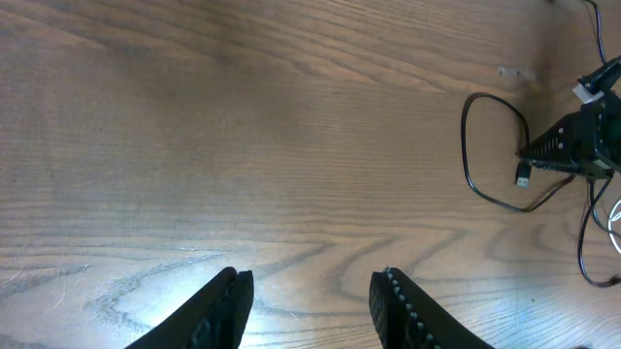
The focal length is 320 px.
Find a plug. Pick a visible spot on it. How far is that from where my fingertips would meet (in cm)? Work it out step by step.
Where the fingertips would meet: pixel (309, 286), depth ~ 9.5 cm
Plug: pixel (522, 174), depth ~ 44.8 cm
Ahead = object depth - fingertip depth = 44.8 - 9.5 = 35.3 cm
Right of the fingertips ~ 30.1 cm
Down from the fingertips ~ -3.5 cm
Distance = sqrt(ahead**2 + right**2 + down**2) = sqrt(35.3**2 + 30.1**2 + (-3.5)**2) = 46.5 cm
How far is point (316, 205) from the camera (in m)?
0.332
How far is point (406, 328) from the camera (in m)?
0.075
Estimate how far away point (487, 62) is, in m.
0.437
